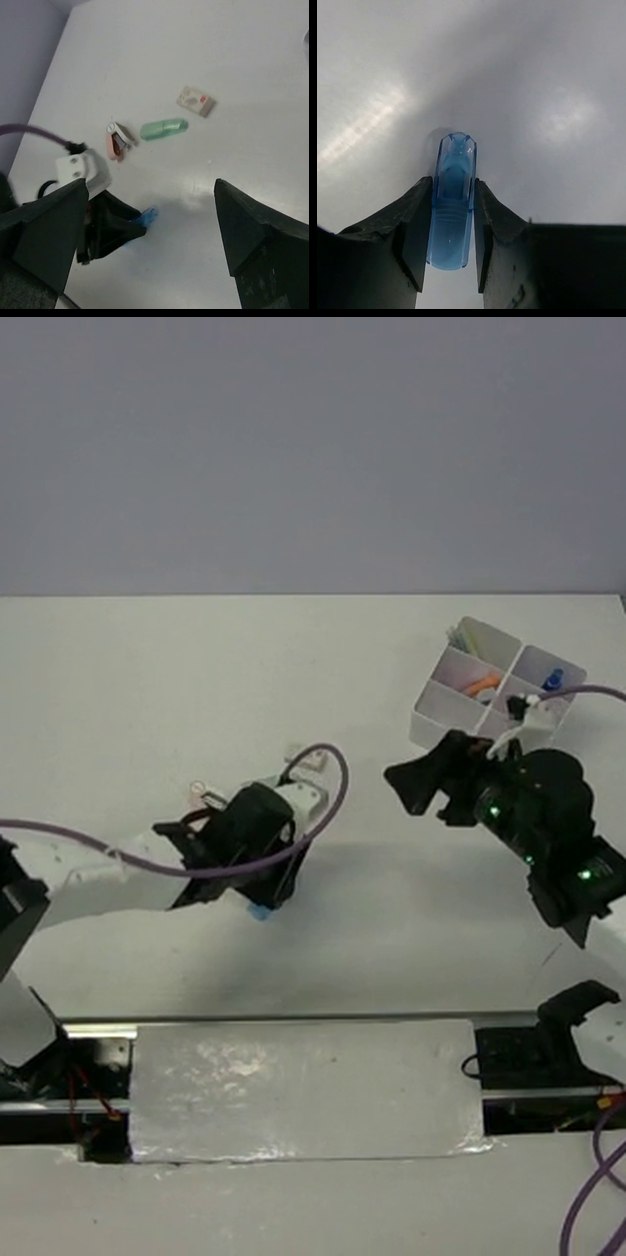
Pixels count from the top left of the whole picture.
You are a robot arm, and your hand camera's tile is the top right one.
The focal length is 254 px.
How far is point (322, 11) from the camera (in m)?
0.125
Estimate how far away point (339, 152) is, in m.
0.143
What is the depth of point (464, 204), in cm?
14.1
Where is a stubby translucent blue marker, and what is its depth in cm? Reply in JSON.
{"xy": [452, 205], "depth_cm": 13.9}
